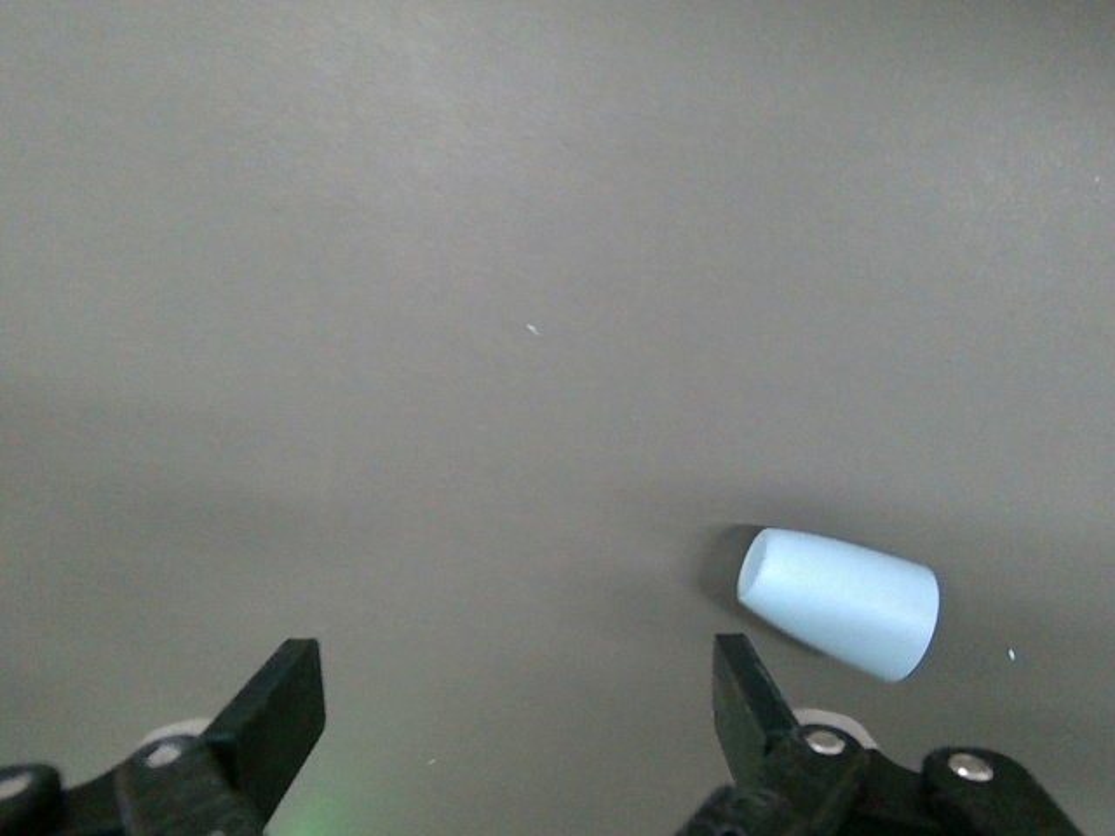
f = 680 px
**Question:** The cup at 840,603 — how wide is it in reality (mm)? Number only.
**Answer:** 69

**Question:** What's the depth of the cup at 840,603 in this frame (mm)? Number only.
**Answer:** 406

